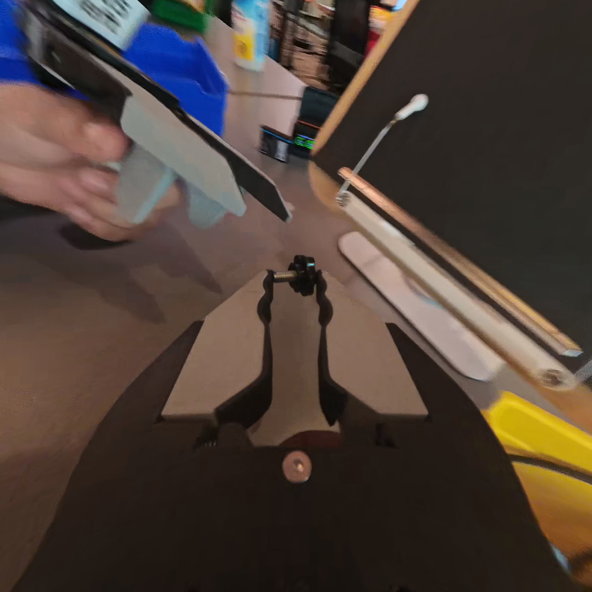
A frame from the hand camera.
> How far is the brown table at 80,320 from me, looking through this camera? Tell me briefly.
Along the camera's viewing axis, the brown table at 80,320 is 19 cm out.
> How far into the scene is pixel 526,30, counting from the camera? Tell me briefly.
The z-distance from the camera to pixel 526,30 is 16 cm.
> Depth to the thumbscrew at 296,277, please. Tell me briefly.
Along the camera's viewing axis, the thumbscrew at 296,277 is 13 cm out.
> What's the depth of pixel 540,113 in this frame? Tell me briefly.
The camera sees pixel 540,113 at a depth of 16 cm.
